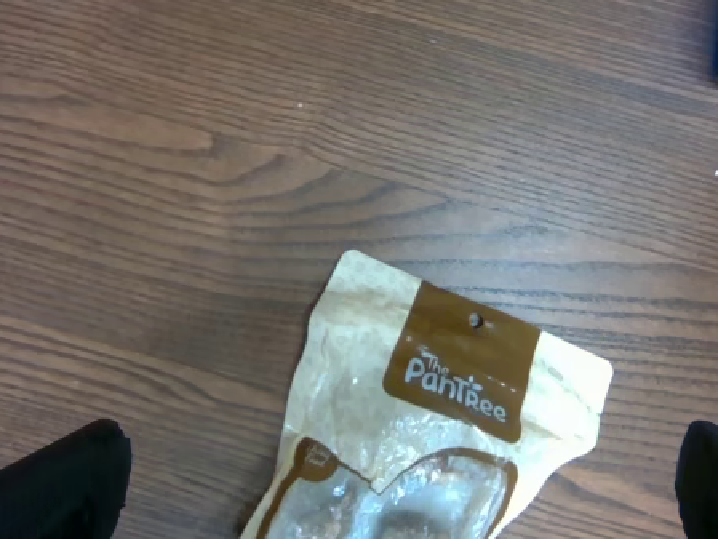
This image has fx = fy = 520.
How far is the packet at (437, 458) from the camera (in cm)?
27.3
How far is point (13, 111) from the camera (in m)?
0.28
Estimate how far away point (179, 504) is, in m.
0.27
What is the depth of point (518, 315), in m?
0.28
